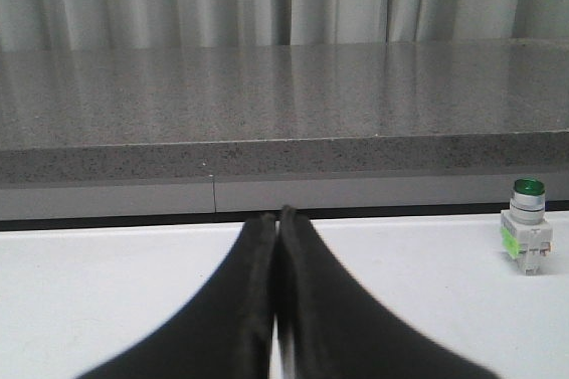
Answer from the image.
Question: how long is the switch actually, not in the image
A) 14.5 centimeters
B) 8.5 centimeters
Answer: B)

